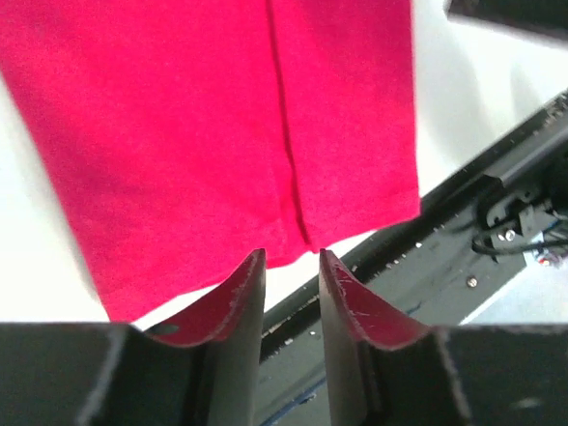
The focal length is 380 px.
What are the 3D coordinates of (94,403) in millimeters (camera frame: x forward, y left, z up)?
(30, 15, -15)

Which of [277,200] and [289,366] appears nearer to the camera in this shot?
[277,200]

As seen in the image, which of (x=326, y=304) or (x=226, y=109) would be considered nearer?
(x=326, y=304)

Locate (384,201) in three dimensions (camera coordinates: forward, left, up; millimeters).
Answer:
(279, -76, 9)

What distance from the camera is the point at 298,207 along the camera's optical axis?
25.5 cm

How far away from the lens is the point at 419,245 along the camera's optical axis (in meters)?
0.314

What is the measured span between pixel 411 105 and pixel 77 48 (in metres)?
0.208

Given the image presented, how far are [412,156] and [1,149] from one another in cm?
25.3

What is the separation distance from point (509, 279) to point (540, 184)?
0.101 m

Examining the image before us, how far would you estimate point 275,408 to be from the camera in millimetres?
316

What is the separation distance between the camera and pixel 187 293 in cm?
24.7

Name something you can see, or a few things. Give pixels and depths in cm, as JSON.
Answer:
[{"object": "black mounting rail", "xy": [505, 200], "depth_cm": 32.4}]

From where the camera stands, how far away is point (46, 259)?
0.694 ft

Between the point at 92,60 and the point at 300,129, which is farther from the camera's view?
the point at 300,129

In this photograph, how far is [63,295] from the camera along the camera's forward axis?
0.726 feet

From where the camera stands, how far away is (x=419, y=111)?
27.2cm

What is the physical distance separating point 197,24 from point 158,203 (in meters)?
0.099

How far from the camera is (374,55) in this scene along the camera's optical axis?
239mm
